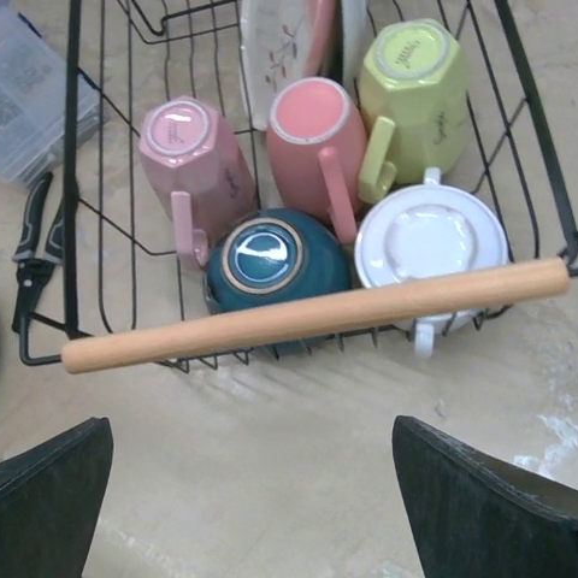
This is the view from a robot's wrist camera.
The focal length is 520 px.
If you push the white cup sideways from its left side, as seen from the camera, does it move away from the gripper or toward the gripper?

Away from the gripper

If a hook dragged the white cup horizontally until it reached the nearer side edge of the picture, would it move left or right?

Right

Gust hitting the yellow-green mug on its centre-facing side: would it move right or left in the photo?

Right

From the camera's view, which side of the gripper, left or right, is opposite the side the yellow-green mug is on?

Left

